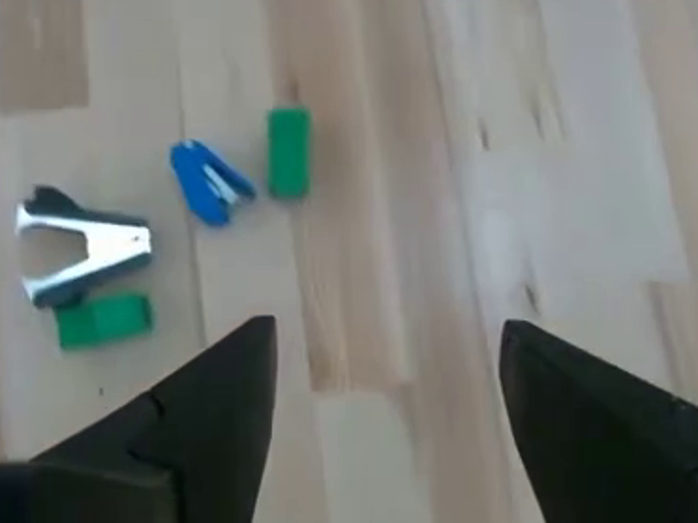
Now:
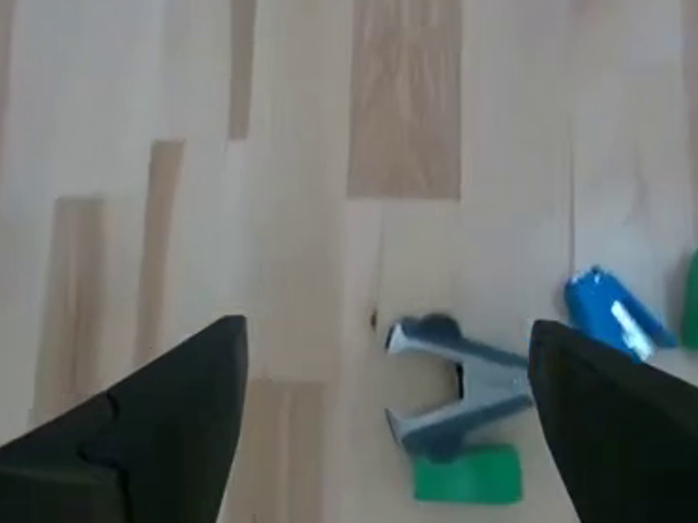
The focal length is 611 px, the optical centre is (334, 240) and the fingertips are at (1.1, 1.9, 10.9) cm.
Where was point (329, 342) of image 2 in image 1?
out of view
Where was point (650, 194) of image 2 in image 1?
[240, 77]
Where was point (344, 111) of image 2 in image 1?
out of view
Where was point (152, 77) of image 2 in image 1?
out of view
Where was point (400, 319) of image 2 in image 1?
[22, 201]
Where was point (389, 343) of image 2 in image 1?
[16, 224]
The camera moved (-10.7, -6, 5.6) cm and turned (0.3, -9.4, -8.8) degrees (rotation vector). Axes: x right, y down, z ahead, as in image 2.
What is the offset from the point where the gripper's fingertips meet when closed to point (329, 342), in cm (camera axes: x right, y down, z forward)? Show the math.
Match in image 1: out of view, so can't triangulate
Depth by eye ≈ 24.3 cm
Right of the camera = (x − centre x) × depth ÷ focal length = (329 − 334) × 24.3 ÷ 611 = -0.2 cm
Down from the camera = (y − centre y) × depth ÷ focal length = (342 − 240) × 24.3 ÷ 611 = 4.1 cm
From the fingertips = (right, down, depth) − fingertips = (-0.2, 4.1, 24.3) − (1.1, 1.9, 10.9) = (-1.3, 2.2, 13.4) cm
Between the fingers? no
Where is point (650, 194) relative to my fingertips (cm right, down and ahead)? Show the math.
Match in image 1: (240, 77)
Lens distortion: small
Without the rotation = (240, 77) rotated by (-0.3, 9.4, 8.8) degrees = (366, 77)
Parallax in x = 366 − 650 = -284 px
Pixels from centre = 366 − 334 = 32 px
Depth = (focal length × move right − pixels from centre × move ahead) ÷ parallax = (611 × (-10.7) − 32 × 5.6) ÷ (-284) = (-6537.7 − 179.2) ÷ (-284) = -6716.9 ÷ (-284) = 23.7 cm
Right of the camera = (x − centre x) × depth ÷ focal length = (650 − 334) × 23.7 ÷ 611 = 12.3 cm
Down from the camera = (y − centre y) × depth ÷ focal length = (194 − 240) × 23.7 ÷ 611 = -1.8 cm
From the fingertips = (right, down, depth) − fingertips = (12.3, -1.8, 23.7) − (1.1, 1.9, 10.9) = (11.2, -3.7, 12.8) cm
Between the fingers? no
